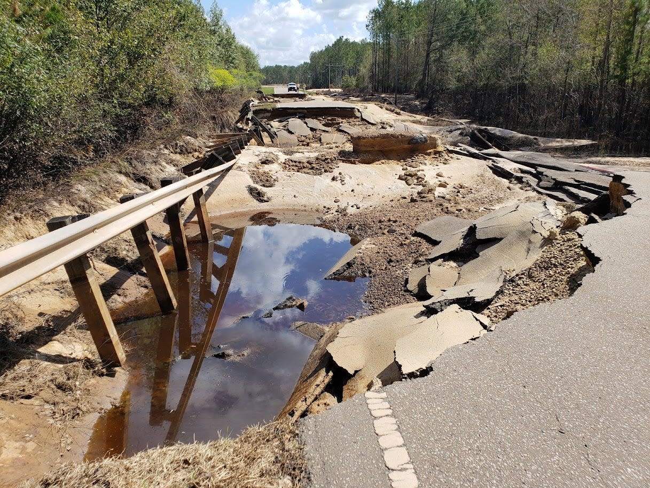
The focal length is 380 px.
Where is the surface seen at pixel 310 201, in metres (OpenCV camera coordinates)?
(-0.46, -1.36, 12.03)

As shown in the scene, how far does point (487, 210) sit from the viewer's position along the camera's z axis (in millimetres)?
10203

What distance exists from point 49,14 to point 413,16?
57.2 metres

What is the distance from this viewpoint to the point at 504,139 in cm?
1961

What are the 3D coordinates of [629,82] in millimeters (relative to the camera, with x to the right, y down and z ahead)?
(15705, -8348, 19469)

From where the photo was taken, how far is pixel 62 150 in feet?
23.9

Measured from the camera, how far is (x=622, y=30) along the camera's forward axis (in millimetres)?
19516

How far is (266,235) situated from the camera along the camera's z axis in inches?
398

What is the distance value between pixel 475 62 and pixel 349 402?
1406 inches

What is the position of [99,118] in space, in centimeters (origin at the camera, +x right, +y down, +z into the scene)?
(-492, -272, 822)

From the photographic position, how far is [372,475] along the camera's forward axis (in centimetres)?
207

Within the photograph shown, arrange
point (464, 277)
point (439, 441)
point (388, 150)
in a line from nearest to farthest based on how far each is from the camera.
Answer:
point (439, 441)
point (464, 277)
point (388, 150)

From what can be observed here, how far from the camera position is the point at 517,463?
208 cm

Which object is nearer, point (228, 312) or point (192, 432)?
point (192, 432)

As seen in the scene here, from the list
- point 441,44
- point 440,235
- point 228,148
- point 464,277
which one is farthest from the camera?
point 441,44

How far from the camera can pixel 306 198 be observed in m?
12.1

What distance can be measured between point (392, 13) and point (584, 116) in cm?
3940

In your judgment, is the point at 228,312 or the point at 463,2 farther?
the point at 463,2

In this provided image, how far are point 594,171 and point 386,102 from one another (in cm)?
3165

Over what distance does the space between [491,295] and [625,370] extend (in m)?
1.46

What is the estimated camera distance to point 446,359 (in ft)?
9.80

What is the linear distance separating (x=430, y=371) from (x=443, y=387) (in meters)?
0.20

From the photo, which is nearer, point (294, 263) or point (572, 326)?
point (572, 326)
